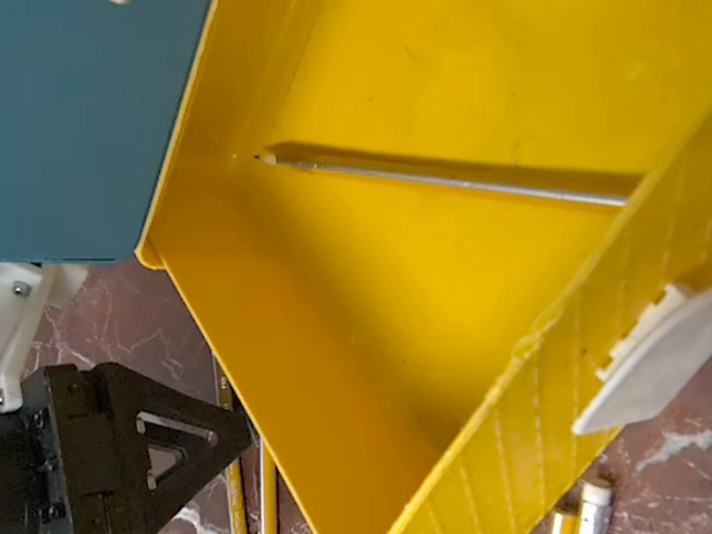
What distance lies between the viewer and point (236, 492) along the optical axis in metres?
0.343

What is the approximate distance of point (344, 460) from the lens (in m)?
0.235

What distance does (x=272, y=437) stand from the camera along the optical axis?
231 millimetres

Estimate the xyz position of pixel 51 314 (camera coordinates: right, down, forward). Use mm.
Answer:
(-228, 34, 534)

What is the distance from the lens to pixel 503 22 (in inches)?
9.12

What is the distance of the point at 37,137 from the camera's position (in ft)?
0.686

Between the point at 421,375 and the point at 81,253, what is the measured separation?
0.390 feet

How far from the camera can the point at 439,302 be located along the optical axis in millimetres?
248

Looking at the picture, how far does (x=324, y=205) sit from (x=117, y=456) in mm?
119

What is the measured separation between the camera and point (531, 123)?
224mm

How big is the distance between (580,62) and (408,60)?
0.065 metres

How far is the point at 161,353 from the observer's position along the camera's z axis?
40.5 centimetres

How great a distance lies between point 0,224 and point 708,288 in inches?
7.46

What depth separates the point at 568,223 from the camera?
216 mm

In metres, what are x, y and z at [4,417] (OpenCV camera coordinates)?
(-0.132, 0.053, 0.265)

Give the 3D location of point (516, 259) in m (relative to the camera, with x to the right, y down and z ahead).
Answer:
(0.046, -0.001, 0.228)

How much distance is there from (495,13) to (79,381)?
18.2cm
